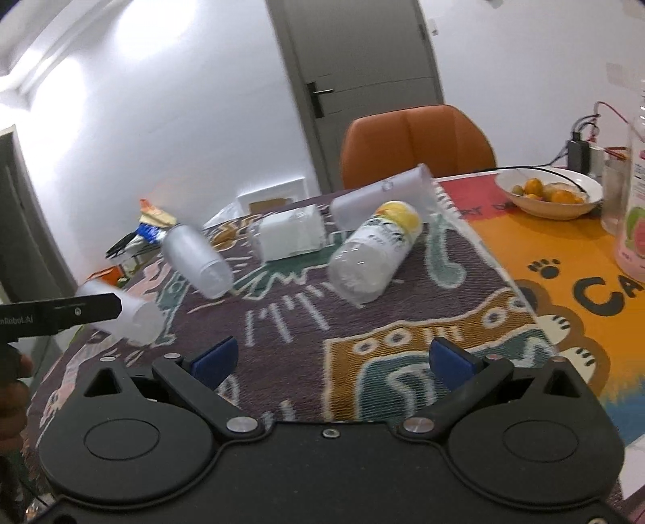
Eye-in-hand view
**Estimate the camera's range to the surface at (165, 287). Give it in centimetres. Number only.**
44.8

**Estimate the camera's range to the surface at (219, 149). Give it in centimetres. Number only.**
168.7

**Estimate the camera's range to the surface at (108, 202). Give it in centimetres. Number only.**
181.9

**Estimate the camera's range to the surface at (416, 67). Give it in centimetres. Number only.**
142.3

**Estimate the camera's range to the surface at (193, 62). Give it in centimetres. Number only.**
138.9

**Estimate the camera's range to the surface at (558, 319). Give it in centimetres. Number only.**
21.3

